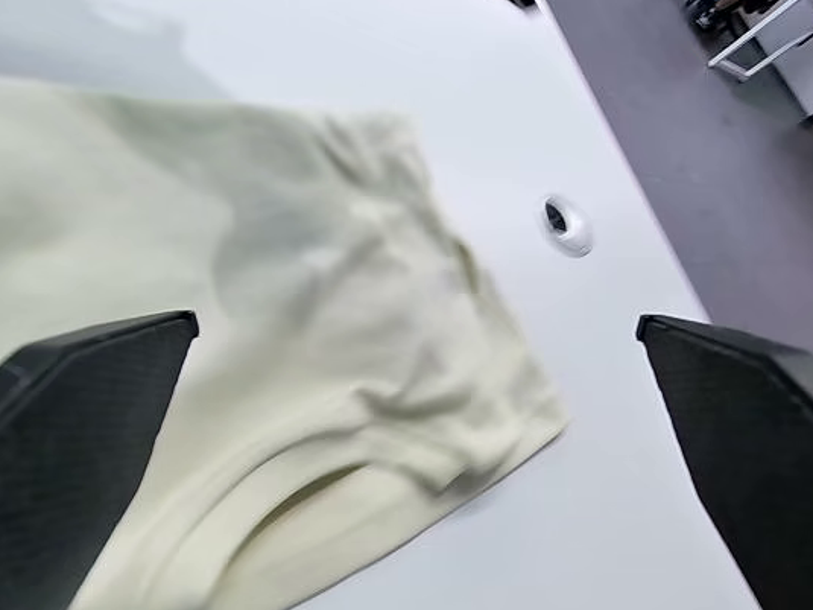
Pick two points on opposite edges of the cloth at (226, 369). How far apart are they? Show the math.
Actual span ≈ 23.8 cm
Edges: (76, 91), (339, 577)
Span in pixels = sqrt((339 - 76)^2 + (577 - 91)^2) = 553 px
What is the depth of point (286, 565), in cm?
17.6
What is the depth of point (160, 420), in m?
0.087
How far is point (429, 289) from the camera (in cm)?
27.3
